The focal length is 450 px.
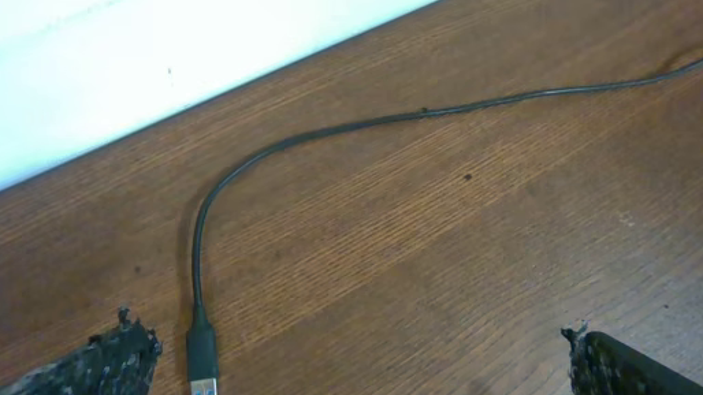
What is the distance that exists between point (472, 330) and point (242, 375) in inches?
4.95

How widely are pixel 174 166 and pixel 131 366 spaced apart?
0.197m

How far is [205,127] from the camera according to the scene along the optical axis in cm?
27.7

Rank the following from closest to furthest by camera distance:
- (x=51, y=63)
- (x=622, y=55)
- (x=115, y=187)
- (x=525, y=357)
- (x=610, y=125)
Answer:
(x=51, y=63)
(x=525, y=357)
(x=115, y=187)
(x=610, y=125)
(x=622, y=55)

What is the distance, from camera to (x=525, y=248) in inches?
10.31

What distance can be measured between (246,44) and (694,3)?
0.346m

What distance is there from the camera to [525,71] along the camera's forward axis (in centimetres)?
30.4

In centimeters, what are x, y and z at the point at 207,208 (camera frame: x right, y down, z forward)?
(-8.3, 0.6, 26.0)

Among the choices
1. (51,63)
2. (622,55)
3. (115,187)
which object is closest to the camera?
(51,63)

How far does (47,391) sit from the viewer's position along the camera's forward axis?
0.067 metres

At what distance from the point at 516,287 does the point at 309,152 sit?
14.7 centimetres

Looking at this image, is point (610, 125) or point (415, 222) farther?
point (610, 125)

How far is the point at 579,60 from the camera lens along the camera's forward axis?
310mm

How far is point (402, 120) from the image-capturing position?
11.28 inches

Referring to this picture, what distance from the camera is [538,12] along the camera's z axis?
322 mm

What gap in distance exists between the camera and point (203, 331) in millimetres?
235

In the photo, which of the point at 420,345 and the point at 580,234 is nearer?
the point at 420,345

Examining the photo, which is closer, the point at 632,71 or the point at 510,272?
the point at 510,272

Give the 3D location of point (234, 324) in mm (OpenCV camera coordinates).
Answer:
(-62, 68, 241)

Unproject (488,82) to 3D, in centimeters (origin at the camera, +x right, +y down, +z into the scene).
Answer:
(9.4, -7.9, 29.9)

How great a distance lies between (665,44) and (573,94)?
9.4cm

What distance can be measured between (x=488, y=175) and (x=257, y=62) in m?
0.163

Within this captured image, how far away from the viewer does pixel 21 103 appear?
21.9 cm
